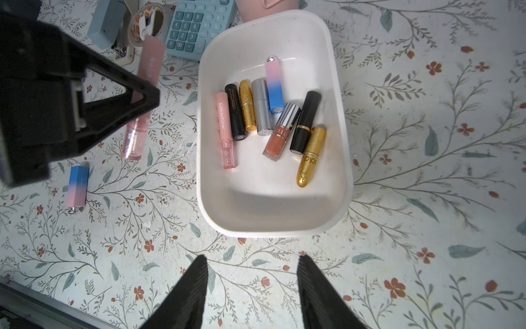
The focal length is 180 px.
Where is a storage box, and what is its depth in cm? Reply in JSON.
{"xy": [253, 200], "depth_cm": 26.1}
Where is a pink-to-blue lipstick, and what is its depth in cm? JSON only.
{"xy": [276, 103], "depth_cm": 26.0}
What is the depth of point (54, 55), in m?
0.079
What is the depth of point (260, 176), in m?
0.265
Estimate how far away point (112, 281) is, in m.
0.297
